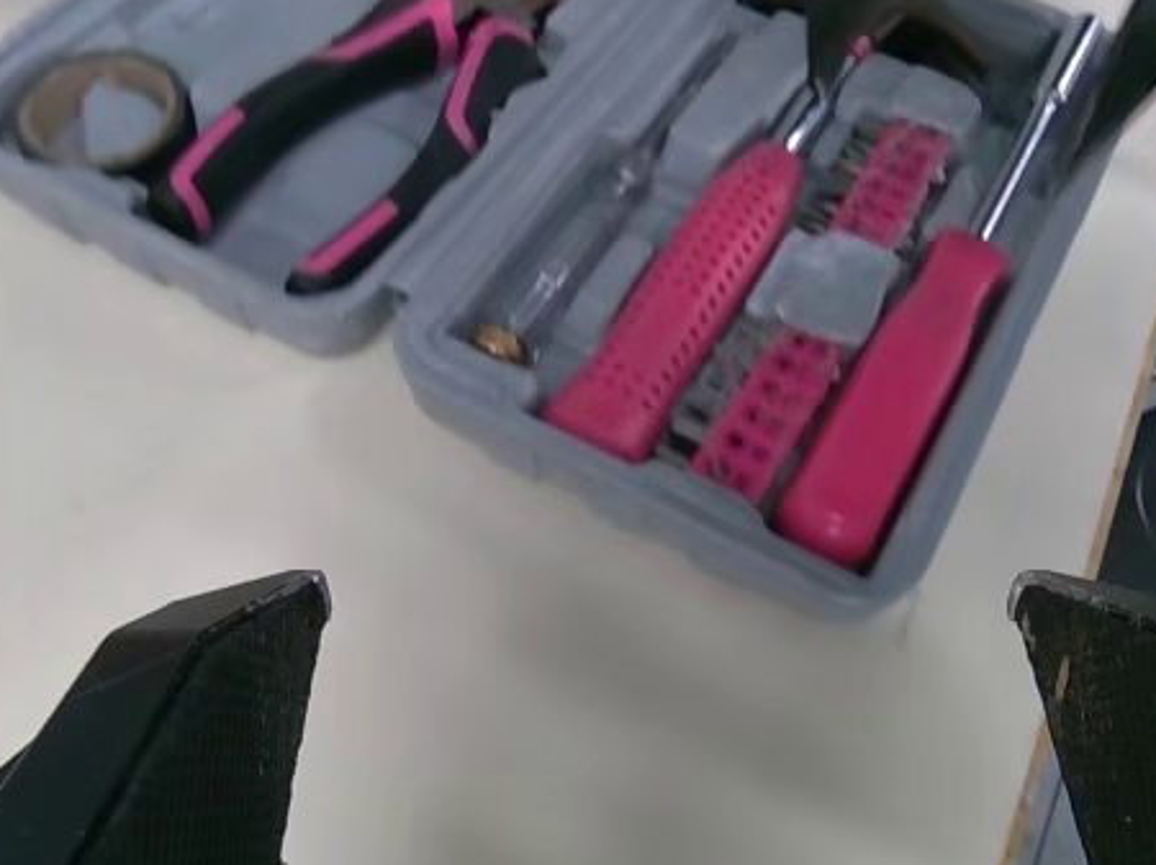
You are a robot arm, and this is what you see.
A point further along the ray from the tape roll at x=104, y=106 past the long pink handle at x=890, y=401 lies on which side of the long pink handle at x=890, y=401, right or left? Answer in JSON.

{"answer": "right"}

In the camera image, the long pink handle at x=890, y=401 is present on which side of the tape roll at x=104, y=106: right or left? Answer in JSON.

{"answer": "right"}

